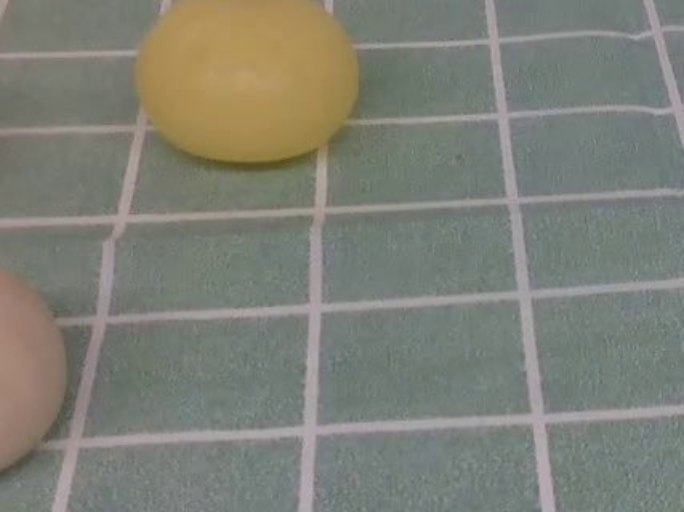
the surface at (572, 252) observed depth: 34.0 cm
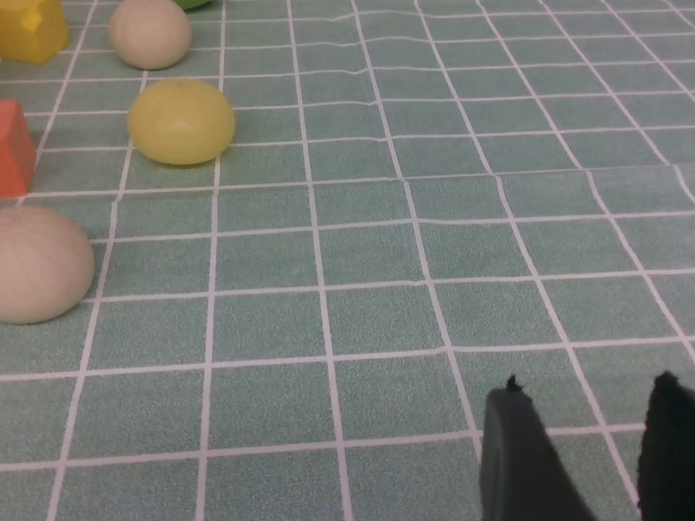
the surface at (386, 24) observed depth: 50.7 cm
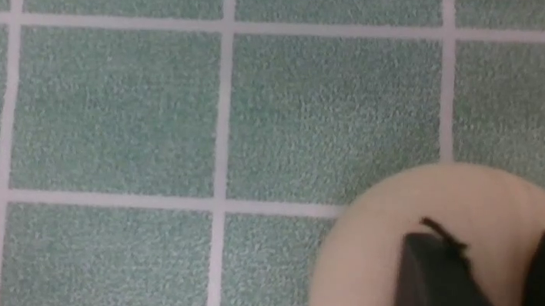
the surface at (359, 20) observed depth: 15.5 cm
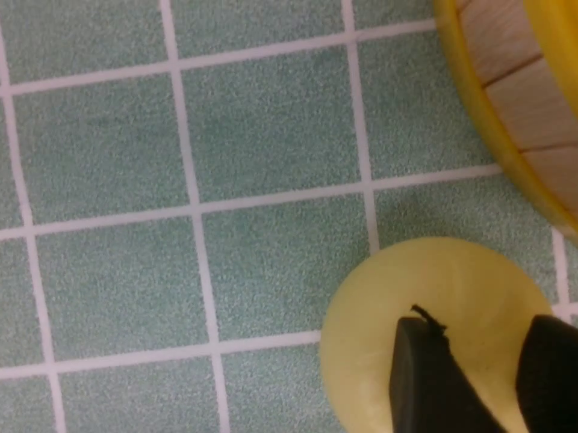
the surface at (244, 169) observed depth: 15.1 cm
